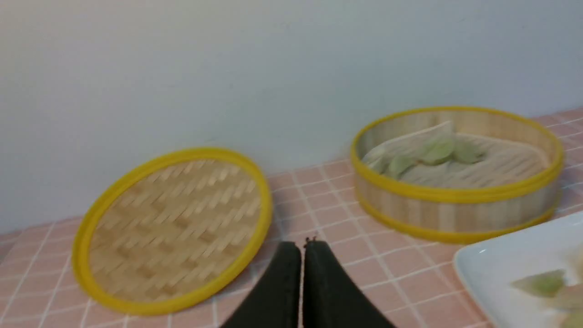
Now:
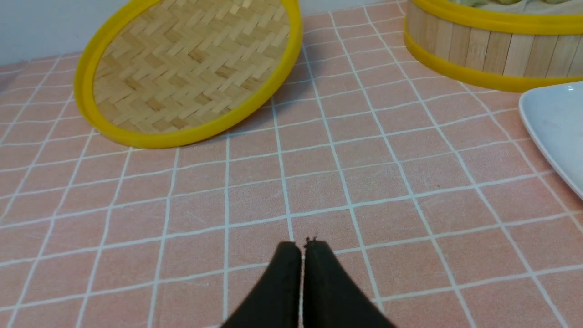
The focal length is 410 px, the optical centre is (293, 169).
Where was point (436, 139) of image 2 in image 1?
[392, 293]
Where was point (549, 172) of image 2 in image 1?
[487, 321]
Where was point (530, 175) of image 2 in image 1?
[474, 324]
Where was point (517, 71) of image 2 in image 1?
[449, 228]
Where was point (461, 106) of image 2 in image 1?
[409, 260]
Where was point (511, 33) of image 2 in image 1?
[438, 202]
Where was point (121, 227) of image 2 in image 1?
out of view
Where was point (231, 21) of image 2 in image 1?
[209, 191]
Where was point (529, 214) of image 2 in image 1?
out of view
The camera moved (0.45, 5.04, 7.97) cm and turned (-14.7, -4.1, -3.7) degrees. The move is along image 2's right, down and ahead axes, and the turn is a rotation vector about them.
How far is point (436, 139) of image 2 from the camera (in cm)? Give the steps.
In image 1: (392, 293)
Lens distortion: small
Without the rotation = (392, 293) rotated by (14.7, 4.1, 3.7) degrees = (414, 192)
Disparity in y = 192 - 139 = 53 px
Pixels from centre = 192 - 169 = 23 px
Depth = (focal length · move down - pixels from centre · move ahead) / disparity = (410 · 5.04 - 23 · 7.97) / 53 = (2066.4 - 183.31) / 53 = 1883.09 / 53 = 35.5 cm
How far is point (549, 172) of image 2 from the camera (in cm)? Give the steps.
In image 1: (487, 321)
Lens distortion: small
Without the rotation = (487, 321) rotated by (14.7, 4.1, 3.7) degrees = (504, 225)
Disparity in y = 225 - 172 = 53 px
Pixels from centre = 225 - 169 = 56 px
Depth = (focal length · move down - pixels from centre · move ahead) / disparity = (410 · 5.04 - 56 · 7.97) / 53 = (2066.4 - 446.32) / 53 = 1620.08 / 53 = 30.6 cm
